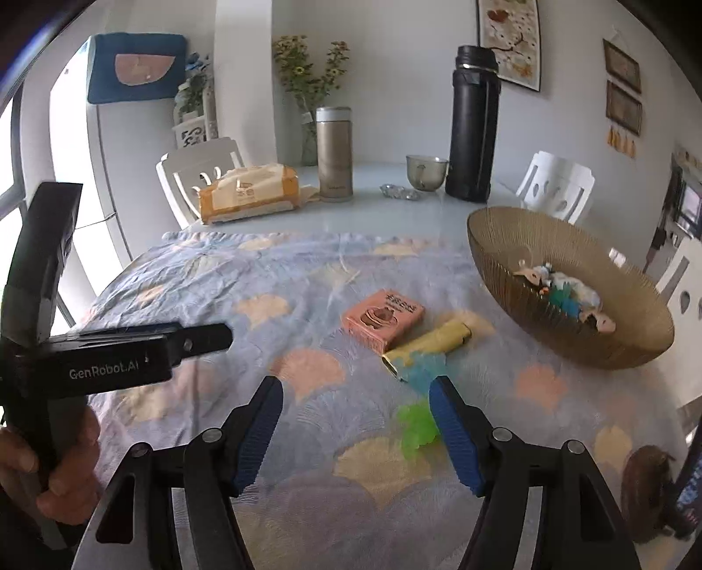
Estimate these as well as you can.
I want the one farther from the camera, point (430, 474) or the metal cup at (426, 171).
the metal cup at (426, 171)

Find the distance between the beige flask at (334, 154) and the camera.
45.0 cm

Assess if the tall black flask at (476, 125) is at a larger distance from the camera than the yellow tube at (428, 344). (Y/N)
Y

